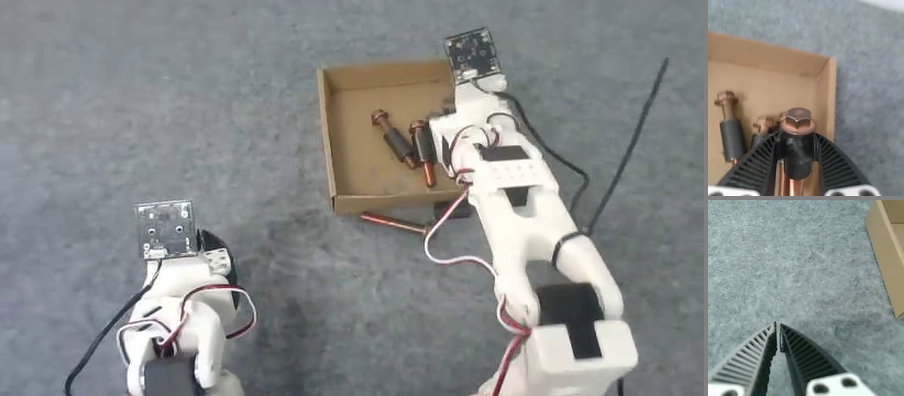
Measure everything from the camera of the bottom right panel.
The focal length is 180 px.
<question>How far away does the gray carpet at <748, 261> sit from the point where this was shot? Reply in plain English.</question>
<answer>23.1 centimetres, roughly.</answer>
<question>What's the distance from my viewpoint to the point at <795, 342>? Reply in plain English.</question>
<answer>About 10.8 centimetres.</answer>
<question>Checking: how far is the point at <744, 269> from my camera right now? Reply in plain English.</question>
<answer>Estimated at 22.5 centimetres.</answer>
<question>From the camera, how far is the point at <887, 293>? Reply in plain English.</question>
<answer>The camera is 20.7 centimetres from the point at <887, 293>.</answer>
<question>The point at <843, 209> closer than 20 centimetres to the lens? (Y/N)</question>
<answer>N.</answer>
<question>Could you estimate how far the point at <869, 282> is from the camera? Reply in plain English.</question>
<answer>Roughly 21.7 centimetres from the viewpoint.</answer>
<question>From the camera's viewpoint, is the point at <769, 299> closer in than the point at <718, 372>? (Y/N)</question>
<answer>N.</answer>
